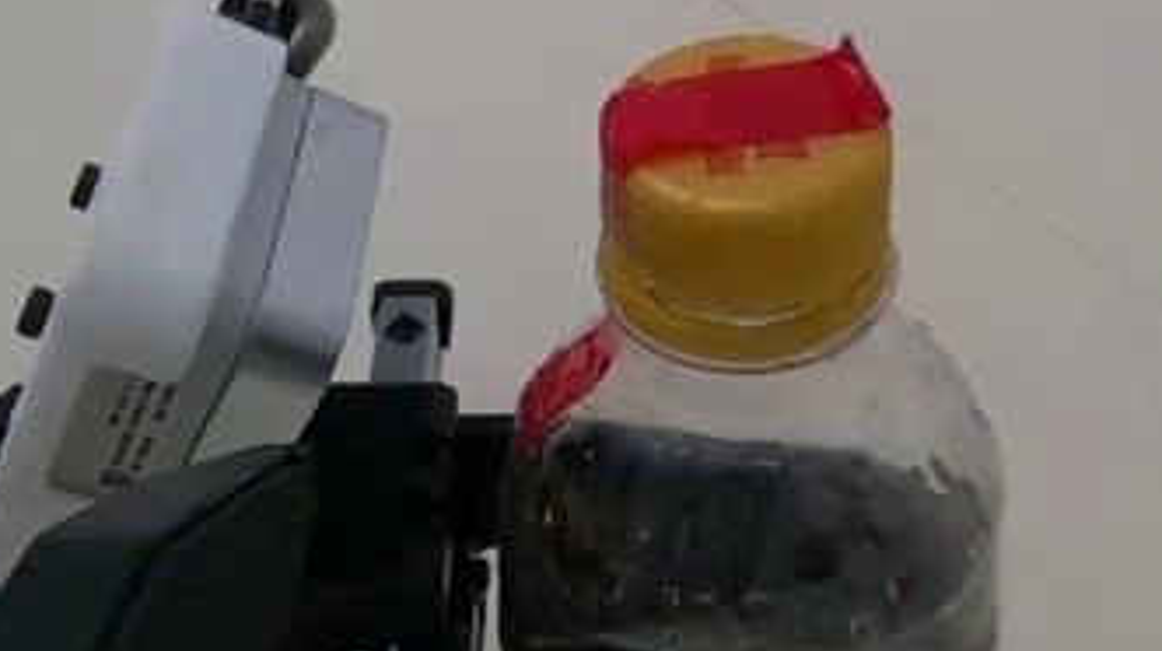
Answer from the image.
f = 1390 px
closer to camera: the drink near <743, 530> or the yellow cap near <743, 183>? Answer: the yellow cap
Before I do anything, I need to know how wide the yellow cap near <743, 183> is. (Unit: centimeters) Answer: roughly 2.8 centimeters
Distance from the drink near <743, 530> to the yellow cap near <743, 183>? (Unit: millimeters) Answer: roughly 49 millimeters
